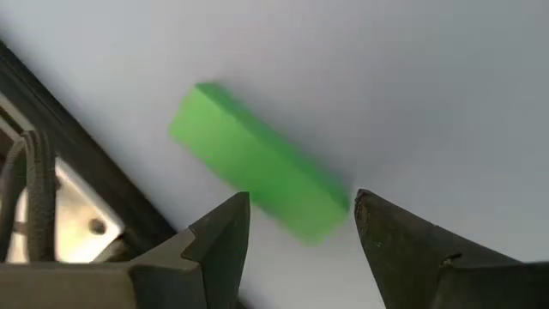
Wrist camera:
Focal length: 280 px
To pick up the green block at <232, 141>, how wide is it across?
26 mm
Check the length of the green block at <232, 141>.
73 mm
